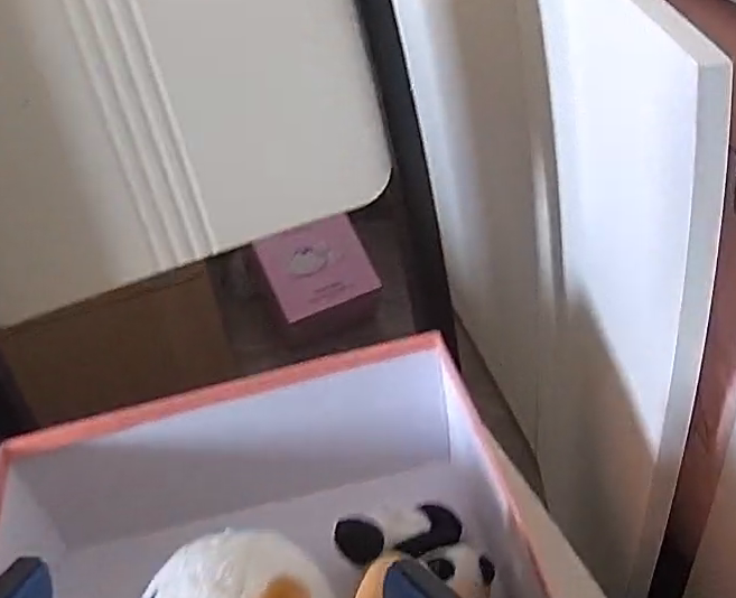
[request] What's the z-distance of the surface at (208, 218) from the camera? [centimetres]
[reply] roughly 50 centimetres
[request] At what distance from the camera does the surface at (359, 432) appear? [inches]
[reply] roughly 21 inches
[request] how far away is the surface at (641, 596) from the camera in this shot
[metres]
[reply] roughly 0.55 metres
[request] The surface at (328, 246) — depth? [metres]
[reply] roughly 1.19 metres
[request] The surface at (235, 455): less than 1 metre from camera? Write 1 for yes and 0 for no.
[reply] 1
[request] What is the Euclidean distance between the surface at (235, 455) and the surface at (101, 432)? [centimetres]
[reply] roughly 9 centimetres
